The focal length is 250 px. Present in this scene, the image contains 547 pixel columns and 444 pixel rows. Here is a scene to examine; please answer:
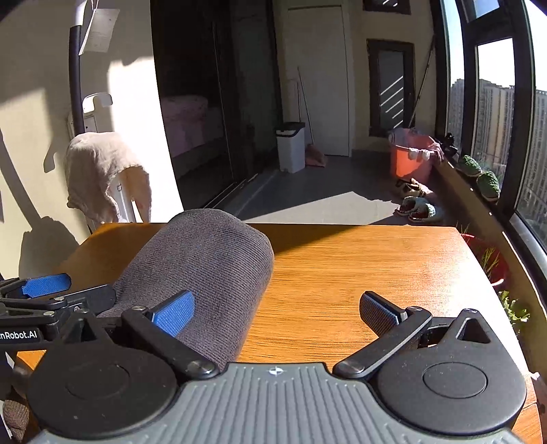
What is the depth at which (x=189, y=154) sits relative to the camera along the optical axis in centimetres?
195.4

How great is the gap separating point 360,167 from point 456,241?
1.93m

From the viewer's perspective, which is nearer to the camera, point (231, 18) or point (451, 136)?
point (231, 18)

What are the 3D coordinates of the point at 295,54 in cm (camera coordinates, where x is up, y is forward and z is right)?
(165.7, 195.8, 18.5)

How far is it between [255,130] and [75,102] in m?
1.76

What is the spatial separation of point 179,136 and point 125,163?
159.1 centimetres

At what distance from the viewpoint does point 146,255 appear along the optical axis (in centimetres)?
18.4

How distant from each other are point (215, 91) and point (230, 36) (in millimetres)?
400

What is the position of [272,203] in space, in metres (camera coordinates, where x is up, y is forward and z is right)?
(0.184, 1.637, -0.019)

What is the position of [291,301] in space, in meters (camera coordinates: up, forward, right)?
(-0.065, 0.234, 0.014)

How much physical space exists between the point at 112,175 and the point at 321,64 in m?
2.23

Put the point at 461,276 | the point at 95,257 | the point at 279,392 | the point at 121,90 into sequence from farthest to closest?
the point at 121,90, the point at 95,257, the point at 461,276, the point at 279,392

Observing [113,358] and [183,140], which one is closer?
[113,358]

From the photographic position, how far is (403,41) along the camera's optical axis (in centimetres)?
160.2

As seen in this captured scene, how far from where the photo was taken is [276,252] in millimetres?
298

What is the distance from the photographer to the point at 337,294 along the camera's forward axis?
23.5 centimetres

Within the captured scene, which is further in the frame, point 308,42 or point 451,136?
point 308,42

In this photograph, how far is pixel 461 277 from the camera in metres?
0.23

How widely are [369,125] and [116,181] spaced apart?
2.30m

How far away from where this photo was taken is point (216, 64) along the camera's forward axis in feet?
4.49

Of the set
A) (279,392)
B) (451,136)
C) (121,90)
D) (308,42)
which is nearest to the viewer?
(279,392)

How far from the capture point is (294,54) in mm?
1959

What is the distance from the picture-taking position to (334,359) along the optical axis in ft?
0.58
